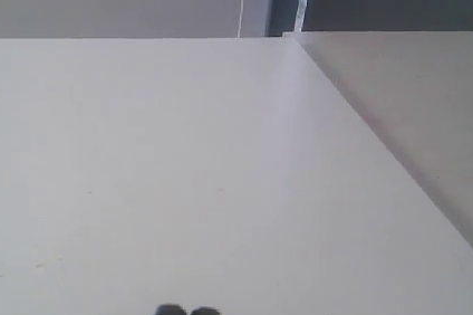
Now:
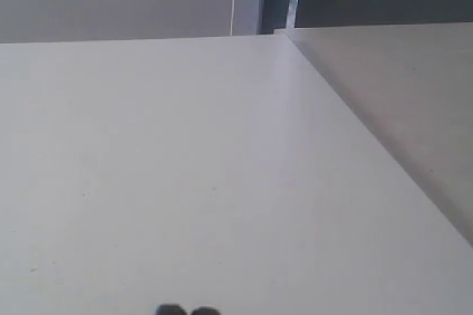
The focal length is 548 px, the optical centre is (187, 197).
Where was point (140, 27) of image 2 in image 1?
[147, 28]
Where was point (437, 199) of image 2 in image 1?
[443, 206]
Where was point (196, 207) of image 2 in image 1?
[201, 209]
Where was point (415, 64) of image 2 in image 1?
[423, 70]
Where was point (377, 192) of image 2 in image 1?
[383, 198]
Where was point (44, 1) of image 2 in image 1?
[52, 0]
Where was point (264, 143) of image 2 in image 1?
[270, 146]
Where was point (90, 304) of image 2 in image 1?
[93, 303]
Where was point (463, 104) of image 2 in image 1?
[471, 111]
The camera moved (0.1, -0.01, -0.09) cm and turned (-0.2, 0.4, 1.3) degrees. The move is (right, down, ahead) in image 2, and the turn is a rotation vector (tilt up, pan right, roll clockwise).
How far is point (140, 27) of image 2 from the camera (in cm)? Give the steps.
Match in image 1: (147, 28)
Lens distortion: small
Corrected for the turn = (147, 28) rotated by (0.2, -0.4, -1.3) degrees = (139, 27)
Parallax in x = 139 - 140 = -1 px, too small to triangulate
Depth ~ 95.1 cm
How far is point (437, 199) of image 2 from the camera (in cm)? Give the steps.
Match in image 1: (443, 206)
Lens distortion: small
Corrected for the turn = (443, 206) rotated by (0.2, -0.4, -1.3) degrees = (438, 198)
Parallax in x = 438 - 437 = 1 px, too small to triangulate
Depth ~ 45.7 cm
